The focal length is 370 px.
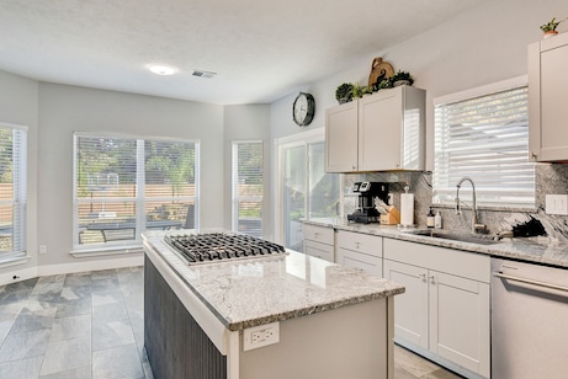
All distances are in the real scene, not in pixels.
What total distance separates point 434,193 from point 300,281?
2154mm

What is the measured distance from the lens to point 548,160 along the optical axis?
6.72 feet

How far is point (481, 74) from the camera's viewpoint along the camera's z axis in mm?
2801

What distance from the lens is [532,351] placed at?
1.93m

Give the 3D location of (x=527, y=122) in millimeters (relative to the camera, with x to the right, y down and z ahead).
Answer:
(1657, -456, 2367)

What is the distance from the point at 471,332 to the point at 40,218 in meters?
5.66

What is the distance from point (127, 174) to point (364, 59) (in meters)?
4.03

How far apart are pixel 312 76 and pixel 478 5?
235 centimetres

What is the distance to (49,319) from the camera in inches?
149

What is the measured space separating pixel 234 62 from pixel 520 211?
3.33 metres

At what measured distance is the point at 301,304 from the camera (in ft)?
4.10

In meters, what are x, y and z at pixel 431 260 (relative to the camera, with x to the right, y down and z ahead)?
(1.05, 0.50, 2.53)

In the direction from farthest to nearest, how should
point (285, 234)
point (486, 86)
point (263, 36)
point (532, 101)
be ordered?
point (285, 234), point (263, 36), point (486, 86), point (532, 101)

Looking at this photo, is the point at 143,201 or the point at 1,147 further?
the point at 143,201

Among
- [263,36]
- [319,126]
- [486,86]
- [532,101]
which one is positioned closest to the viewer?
[532,101]

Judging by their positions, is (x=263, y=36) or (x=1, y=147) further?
(x=1, y=147)

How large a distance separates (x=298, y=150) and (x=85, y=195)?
10.6ft

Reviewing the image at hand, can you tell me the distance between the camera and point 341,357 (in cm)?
136

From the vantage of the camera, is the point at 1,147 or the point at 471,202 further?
the point at 1,147

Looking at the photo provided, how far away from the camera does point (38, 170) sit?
217 inches

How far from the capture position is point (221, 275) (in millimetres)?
1637

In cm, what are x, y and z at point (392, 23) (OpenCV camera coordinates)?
(97, -147, 320)

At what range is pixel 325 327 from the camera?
1.33m
